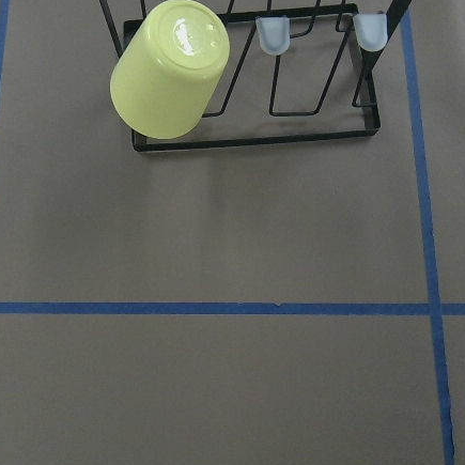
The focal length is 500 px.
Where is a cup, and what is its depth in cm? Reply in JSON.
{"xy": [166, 76], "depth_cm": 30.9}
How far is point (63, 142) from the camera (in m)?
0.47
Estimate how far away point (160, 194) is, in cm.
45.7
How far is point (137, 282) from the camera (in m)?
0.44
